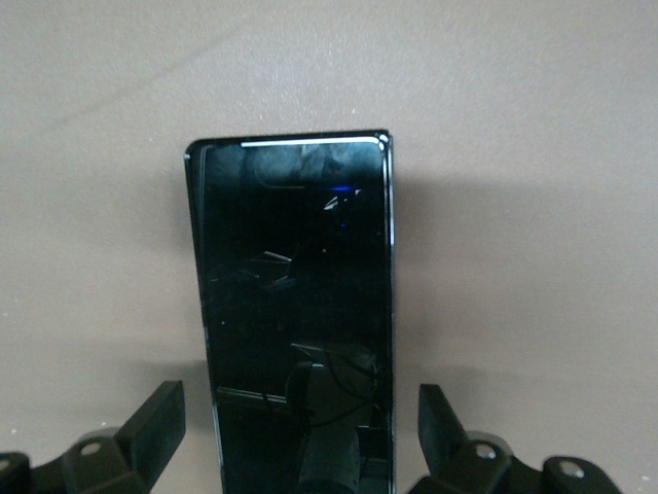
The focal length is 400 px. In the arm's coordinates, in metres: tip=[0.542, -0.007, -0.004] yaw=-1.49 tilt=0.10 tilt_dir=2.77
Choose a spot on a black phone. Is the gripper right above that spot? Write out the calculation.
Black phone: at (293, 310)
Going straight down, the gripper lands at: (305, 393)
Offset right in the picture ≈ -0.002 m
Offset up in the picture ≈ 0.039 m
Picture right, in the arm's axes = (cos(yaw), sin(yaw)) = (cos(-1.49), sin(-1.49)) = (0.081, -0.997)
Picture up, in the arm's axes = (-sin(yaw), cos(yaw)) = (0.997, 0.081)
Move = offset right × picture right + offset up × picture up = -0.002 × (0.081, -0.997) + 0.039 × (0.997, 0.081) = (0.039, 0.005) m
Target = tip + move = (0.542, -0.007) + (0.039, 0.005) = (0.581, -0.002) m
Distance to move = √(0.039² + 0.005²) = 0.039 m
Lined up (within 0.02 m)? 0.039 ≥ 0.02, so no
